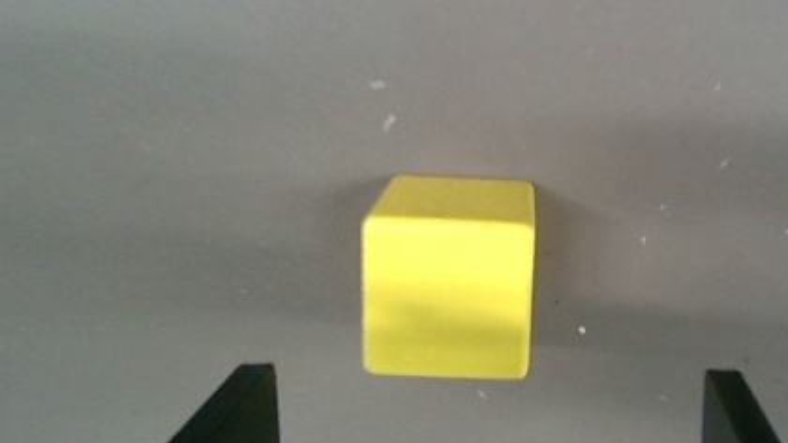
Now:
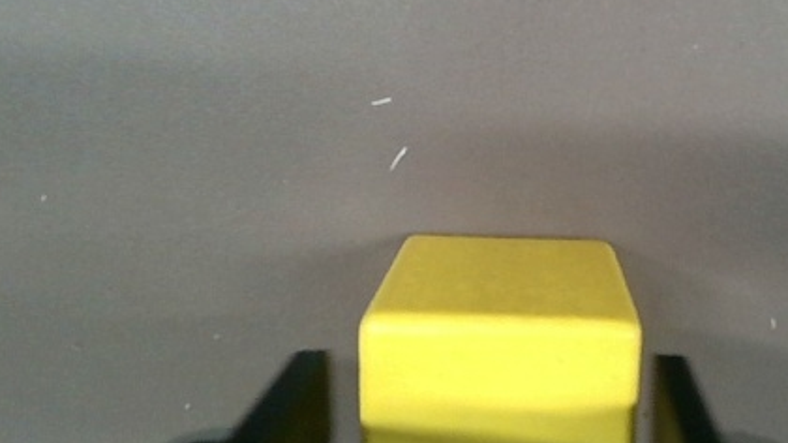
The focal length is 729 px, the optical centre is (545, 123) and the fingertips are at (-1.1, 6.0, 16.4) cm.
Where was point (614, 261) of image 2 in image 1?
[531, 193]
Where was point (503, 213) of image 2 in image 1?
[460, 161]
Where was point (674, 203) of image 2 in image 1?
[576, 157]
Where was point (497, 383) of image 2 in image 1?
[449, 258]
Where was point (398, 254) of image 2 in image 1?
[387, 186]
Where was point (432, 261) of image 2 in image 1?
[409, 190]
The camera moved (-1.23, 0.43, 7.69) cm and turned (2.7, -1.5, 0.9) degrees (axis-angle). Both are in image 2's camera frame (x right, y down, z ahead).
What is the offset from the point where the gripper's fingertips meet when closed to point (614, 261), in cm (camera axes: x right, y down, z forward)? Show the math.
Same point in image 1: (531, 193)
Lens distortion: small
Without the rotation = (531, 193) rotated by (-2.7, 1.5, -0.9) degrees = (551, 228)
Disparity in x = 551 − 614 = -63 px
Pixels from centre = 551 − 545 = 6 px
Depth = (focal length × move right − pixels from centre × move ahead) / disparity = (729 × (-1.23) − 6 × 7.69) / (-63) = (-896.67 − 46.14) / (-63) = -942.81 / (-63) = 15.0 cm
Right of the camera = (x − centre x) × depth / focal length = (614 − 545) × 15.0 / 729 = 1.4 cm
Down from the camera = (y − centre y) × depth / focal length = (261 − 123) × 15.0 / 729 = 2.8 cm
Offset = (right, down, depth) − fingertips = (1.4, 2.8, 15.0) − (-1.1, 6.0, 16.4) = (2.5, -3.2, -1.4) cm
Between the fingers? no
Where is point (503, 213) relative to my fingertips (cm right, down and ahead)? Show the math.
Same point in image 1: (460, 161)
Lens distortion: small
Without the rotation = (460, 161) rotated by (-2.7, 1.5, -0.9) degrees = (480, 197)
Disparity in x = 480 − 503 = -23 px
Pixels from centre = 480 − 545 = -65 px
Depth = (focal length × move right − pixels from centre × move ahead) / disparity = (729 × (-1.23) − (-65) × 7.69) / (-23) = (-896.67 − (-499.85)) / (-23) = -396.82 / (-23) = 17.3 cm
Right of the camera = (x − centre x) × depth / focal length = (503 − 545) × 17.3 / 729 = -1.0 cm
Down from the camera = (y − centre y) × depth / focal length = (213 − 123) × 17.3 / 729 = 2.1 cm
Offset = (right, down, depth) − fingertips = (-1.0, 2.1, 17.3) − (-1.1, 6.0, 16.4) = (0.1, -3.9, 0.9) cm
Between the fingers? no
